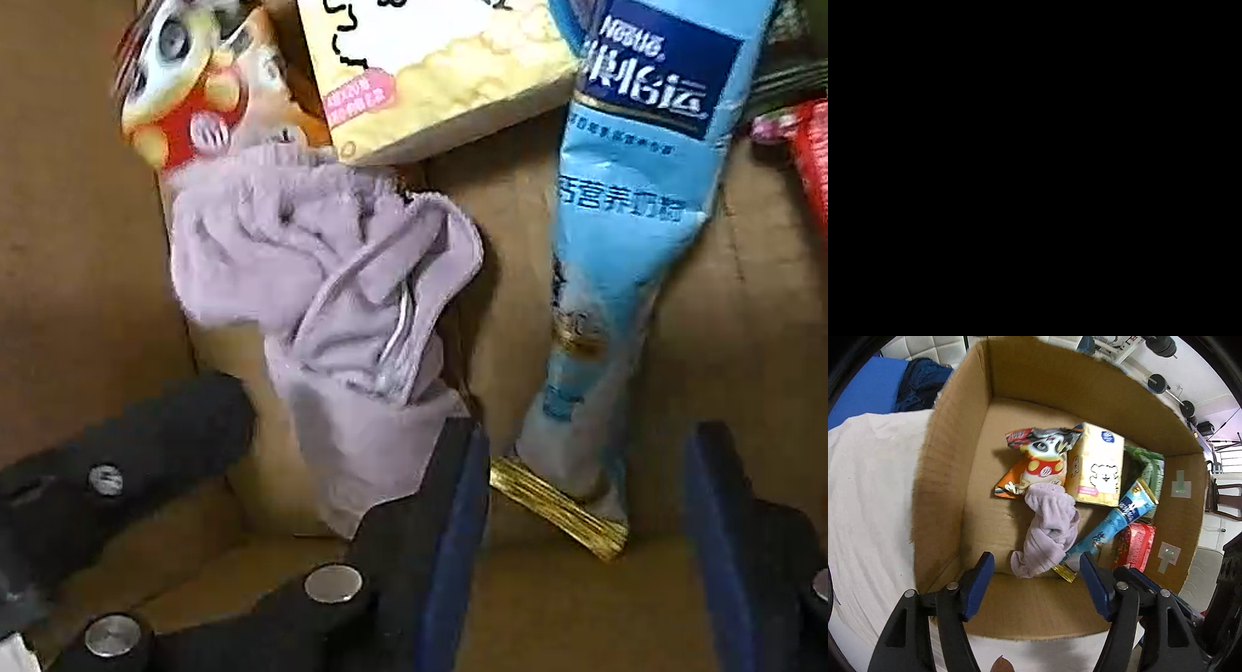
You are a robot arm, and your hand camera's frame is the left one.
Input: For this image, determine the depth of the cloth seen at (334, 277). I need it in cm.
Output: The estimated depth of the cloth seen at (334, 277) from the camera is 17.2 centimeters.
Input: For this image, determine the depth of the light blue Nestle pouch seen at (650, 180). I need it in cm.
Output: The estimated depth of the light blue Nestle pouch seen at (650, 180) from the camera is 13.6 centimeters.
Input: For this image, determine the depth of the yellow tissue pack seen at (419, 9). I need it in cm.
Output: The estimated depth of the yellow tissue pack seen at (419, 9) from the camera is 14.6 centimeters.
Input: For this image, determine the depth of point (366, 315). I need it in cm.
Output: The estimated depth of point (366, 315) from the camera is 17.6 centimeters.
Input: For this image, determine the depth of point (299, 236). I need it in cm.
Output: The estimated depth of point (299, 236) from the camera is 17.3 centimeters.
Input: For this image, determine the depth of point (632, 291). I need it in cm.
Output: The estimated depth of point (632, 291) from the camera is 14.7 centimeters.
